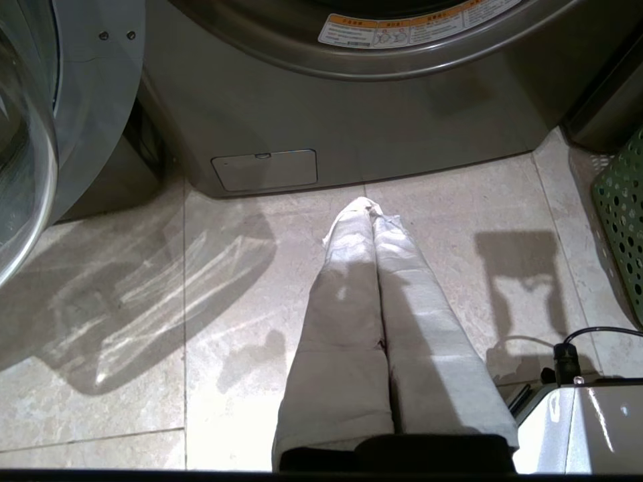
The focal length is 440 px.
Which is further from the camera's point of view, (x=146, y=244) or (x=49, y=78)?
(x=146, y=244)

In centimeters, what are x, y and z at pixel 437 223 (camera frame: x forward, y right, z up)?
(77.5, 20.8, 3.2)

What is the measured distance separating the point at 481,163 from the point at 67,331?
77.9cm

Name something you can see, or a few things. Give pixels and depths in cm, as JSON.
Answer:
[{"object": "floor", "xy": [81, 259], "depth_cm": 76.0}]

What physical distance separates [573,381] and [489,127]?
40.3 centimetres

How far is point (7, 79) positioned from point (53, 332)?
0.544 metres

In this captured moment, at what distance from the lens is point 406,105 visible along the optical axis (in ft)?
1.973

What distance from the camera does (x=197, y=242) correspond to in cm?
76.9

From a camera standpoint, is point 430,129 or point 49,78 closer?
point 49,78

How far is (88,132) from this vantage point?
37.5cm

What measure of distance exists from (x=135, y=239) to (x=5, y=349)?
264 millimetres

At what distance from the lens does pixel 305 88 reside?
21.18 inches

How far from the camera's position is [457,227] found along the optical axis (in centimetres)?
77.1

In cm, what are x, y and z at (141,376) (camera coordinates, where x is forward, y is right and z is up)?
(68.7, -28.3, -21.3)

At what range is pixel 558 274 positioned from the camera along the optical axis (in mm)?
736

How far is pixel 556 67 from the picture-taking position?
587 mm

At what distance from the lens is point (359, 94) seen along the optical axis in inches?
22.12
